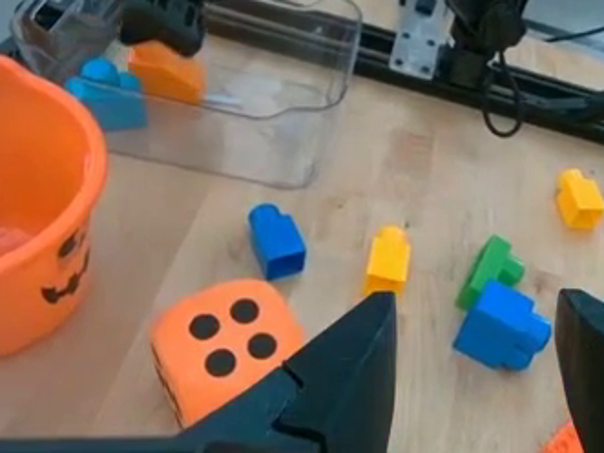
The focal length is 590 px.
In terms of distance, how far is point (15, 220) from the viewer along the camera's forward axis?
46.9 centimetres

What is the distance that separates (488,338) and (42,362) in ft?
1.006

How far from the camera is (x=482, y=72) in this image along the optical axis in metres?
0.622

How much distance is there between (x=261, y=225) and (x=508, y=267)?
0.206 m

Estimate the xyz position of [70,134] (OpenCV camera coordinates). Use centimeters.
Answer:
(-14.1, -5.8, 39.8)

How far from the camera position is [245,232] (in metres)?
0.510

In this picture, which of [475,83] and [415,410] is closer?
[415,410]

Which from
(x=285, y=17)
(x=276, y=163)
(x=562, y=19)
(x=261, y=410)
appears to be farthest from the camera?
(x=562, y=19)

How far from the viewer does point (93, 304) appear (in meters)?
0.460

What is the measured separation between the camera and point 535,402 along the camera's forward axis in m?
0.435

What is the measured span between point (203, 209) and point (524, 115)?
36.5cm

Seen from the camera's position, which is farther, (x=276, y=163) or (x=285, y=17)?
(x=285, y=17)

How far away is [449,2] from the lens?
0.589 m

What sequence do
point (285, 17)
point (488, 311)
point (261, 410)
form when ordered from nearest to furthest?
point (261, 410) < point (488, 311) < point (285, 17)

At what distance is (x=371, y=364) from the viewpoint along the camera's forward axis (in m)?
0.079

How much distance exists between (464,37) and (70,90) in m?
0.377

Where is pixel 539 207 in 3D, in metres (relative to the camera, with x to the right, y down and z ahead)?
(0.236, -0.019, 0.559)

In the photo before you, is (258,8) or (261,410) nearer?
(261,410)

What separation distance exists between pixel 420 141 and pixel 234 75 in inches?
8.02

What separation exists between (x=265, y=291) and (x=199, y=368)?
0.203 ft

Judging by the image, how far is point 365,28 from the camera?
683mm

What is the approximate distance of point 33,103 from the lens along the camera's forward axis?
1.330 ft

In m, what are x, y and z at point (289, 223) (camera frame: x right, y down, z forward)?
(-0.008, -0.002, 0.480)
